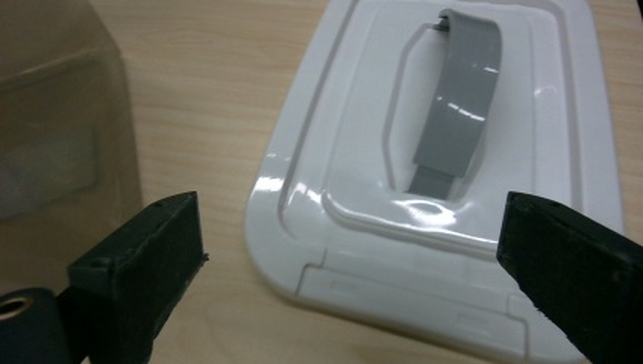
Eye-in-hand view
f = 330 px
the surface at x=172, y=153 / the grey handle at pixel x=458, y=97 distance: 16 centimeters
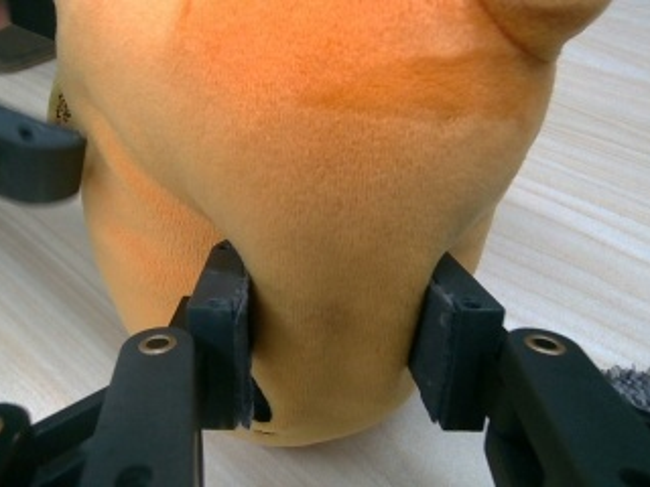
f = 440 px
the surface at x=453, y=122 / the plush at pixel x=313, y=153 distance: 2 centimeters
